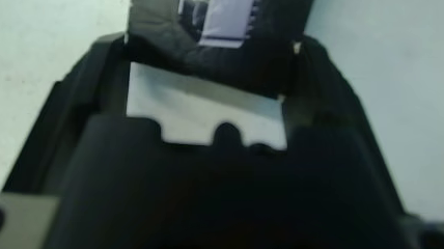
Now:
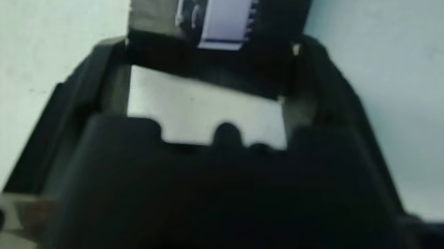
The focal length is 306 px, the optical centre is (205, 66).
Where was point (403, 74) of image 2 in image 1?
[382, 64]
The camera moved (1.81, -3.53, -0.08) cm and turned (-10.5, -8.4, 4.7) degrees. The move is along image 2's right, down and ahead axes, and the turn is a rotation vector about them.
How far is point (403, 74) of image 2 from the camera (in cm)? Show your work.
Same point in image 1: (382, 64)
Lens distortion: small
Corrected for the turn = (382, 64) rotated by (10.5, 8.4, -4.7) degrees = (450, -15)
Parallax in y = -15 - 74 = -89 px
Pixels from centre = -15 - 66 = -81 px
Depth = (focal length · move down - pixels from centre · move ahead) / parallax = (306 · (-3.53) - (-81) · (-0.08)) / (-89) = (-1080.18 - 6.48) / (-89) = -1086.66 / (-89) = 12.2 cm
